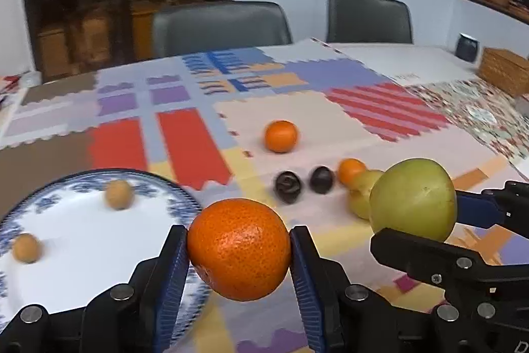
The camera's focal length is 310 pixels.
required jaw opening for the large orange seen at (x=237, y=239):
39 millimeters
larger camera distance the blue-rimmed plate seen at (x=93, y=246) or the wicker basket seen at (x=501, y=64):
The wicker basket
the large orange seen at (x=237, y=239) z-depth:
104 millimeters
